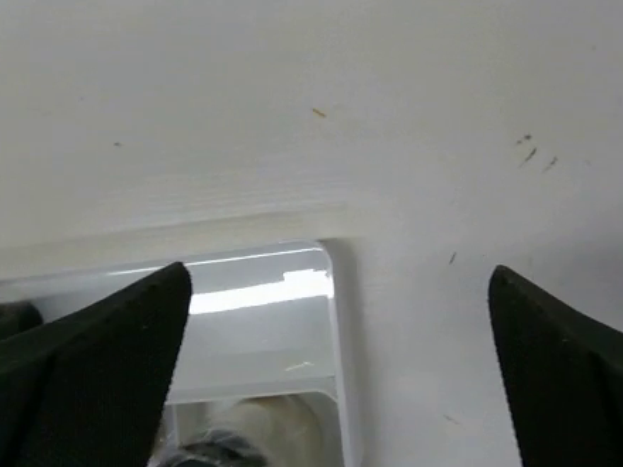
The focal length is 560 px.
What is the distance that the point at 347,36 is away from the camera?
0.370m

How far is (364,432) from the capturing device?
349mm

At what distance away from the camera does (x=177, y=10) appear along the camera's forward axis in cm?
40.1

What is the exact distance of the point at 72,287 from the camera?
1.317 ft

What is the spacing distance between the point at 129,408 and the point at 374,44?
0.310m

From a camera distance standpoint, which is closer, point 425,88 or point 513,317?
point 513,317

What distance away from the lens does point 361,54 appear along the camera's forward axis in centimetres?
36.7

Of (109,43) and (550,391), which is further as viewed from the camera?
(109,43)

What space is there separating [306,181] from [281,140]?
34 millimetres

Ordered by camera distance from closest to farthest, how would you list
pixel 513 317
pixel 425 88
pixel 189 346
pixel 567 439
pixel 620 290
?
pixel 567 439 → pixel 513 317 → pixel 620 290 → pixel 425 88 → pixel 189 346

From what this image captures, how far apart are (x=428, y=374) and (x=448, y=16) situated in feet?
0.761

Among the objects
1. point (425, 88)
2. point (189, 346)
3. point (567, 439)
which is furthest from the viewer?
point (189, 346)

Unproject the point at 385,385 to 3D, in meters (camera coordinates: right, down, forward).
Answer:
(0.047, 0.095, 0.348)

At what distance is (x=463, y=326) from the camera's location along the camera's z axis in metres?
0.340

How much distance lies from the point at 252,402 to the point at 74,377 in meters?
0.259

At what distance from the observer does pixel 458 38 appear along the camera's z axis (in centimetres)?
35.2

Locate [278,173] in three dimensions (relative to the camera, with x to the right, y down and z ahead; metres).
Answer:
(-0.022, -0.041, 0.374)

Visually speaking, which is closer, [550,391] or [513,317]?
[550,391]

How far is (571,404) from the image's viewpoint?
0.083 metres

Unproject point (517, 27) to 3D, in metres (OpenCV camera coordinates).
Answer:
(0.134, -0.134, 0.344)

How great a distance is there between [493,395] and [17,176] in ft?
1.194

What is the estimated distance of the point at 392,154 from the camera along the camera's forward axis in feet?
1.171

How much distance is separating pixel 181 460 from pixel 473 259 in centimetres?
19.8
